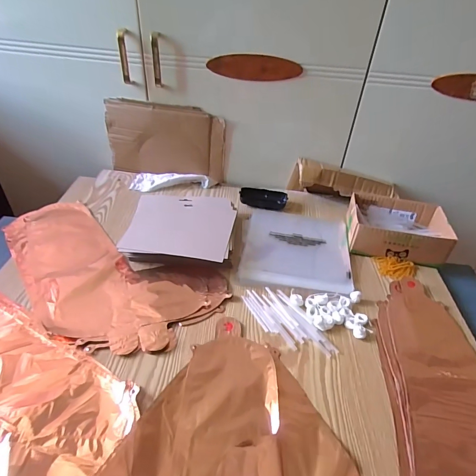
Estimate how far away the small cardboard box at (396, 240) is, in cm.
68.8
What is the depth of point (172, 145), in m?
0.78
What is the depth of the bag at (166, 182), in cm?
81.3
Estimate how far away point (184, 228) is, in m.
0.64
